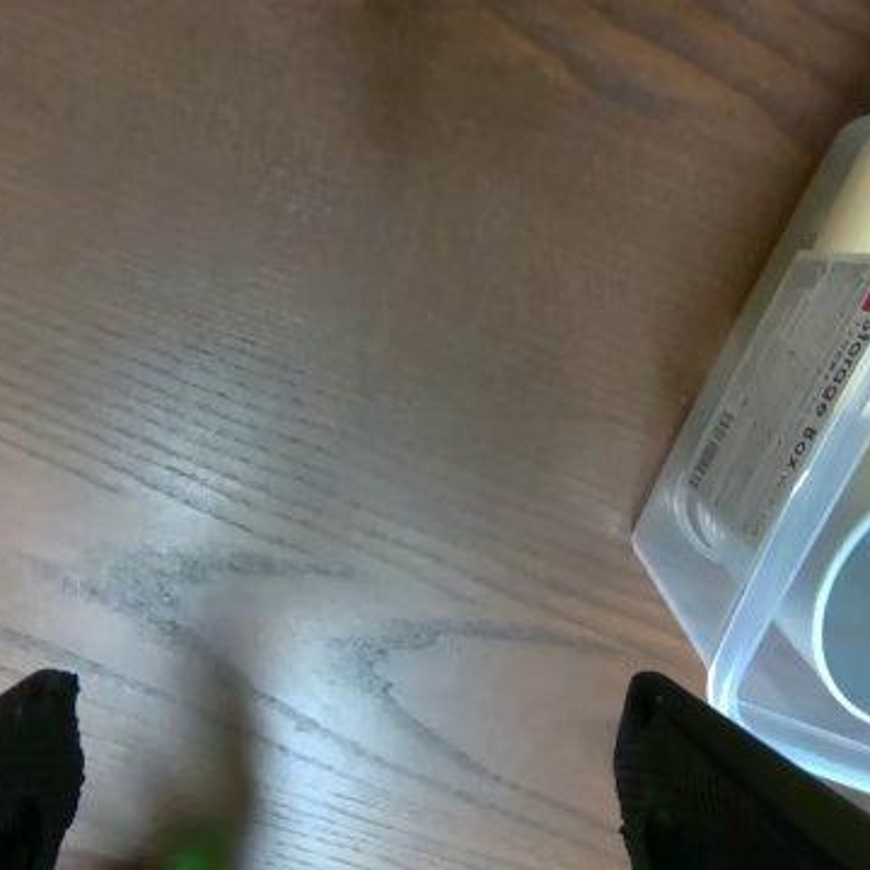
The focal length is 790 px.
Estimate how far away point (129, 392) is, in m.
0.274
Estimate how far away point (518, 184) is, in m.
0.255
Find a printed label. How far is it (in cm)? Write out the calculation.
Location: (839, 291)
Endpoints: (716, 518), (857, 256)
Size in pixels = sqrt((857 - 716)**2 + (518 - 256)**2) = 298 px
True size ~ 7.9 cm
Depth = focal length * true size / size in pixels = 790 * 7.9 / 298 = 20.9 cm
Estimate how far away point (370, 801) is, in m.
0.322
